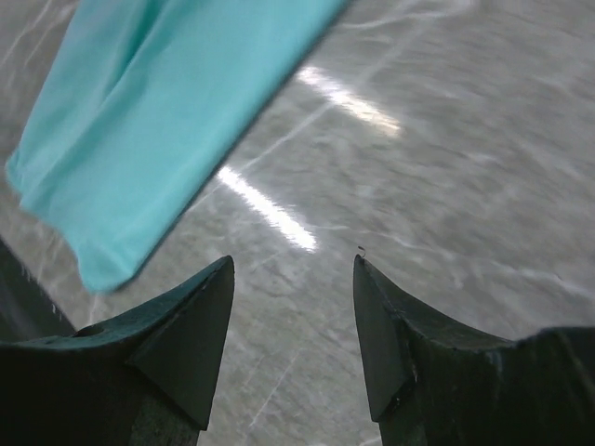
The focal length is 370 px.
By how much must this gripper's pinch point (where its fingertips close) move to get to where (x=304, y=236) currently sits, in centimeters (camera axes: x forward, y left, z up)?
(13.0, -0.5, 0.7)

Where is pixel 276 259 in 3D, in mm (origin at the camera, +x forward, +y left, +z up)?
(288, 22, -31)

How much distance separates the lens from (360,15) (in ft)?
0.84

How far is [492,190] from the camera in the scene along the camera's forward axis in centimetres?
23.0

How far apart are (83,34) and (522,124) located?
384 millimetres

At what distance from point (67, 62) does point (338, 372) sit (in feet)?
1.24

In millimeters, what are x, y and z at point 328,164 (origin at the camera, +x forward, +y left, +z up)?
(270, -17, 41)

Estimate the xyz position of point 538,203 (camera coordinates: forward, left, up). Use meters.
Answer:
(0.221, -0.143, 0.011)

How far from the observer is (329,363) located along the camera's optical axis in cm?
27.5

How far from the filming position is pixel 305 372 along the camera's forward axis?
0.28m

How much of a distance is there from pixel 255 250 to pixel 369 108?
14.0 centimetres

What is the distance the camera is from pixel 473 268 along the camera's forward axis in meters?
0.24

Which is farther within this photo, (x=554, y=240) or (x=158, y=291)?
(x=158, y=291)

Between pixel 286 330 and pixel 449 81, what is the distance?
21.4 cm

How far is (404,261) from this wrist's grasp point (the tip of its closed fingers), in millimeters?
127

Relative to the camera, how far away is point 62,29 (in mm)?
372

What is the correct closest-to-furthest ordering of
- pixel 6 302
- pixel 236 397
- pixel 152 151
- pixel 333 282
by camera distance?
1. pixel 333 282
2. pixel 236 397
3. pixel 152 151
4. pixel 6 302

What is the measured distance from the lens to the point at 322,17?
0.841ft

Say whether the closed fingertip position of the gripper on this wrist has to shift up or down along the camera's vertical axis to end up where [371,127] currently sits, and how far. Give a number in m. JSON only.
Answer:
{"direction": "up", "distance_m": 0.084}

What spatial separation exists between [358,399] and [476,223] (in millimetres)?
151

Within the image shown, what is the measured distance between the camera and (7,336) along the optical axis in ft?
1.37

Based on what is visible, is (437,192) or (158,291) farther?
(158,291)

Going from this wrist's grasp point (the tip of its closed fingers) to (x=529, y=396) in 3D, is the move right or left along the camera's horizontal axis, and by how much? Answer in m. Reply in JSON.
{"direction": "right", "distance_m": 0.029}

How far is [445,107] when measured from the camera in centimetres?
23.9

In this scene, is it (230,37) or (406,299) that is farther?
(230,37)

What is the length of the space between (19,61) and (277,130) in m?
0.33

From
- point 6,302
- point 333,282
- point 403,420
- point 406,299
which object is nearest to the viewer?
point 403,420
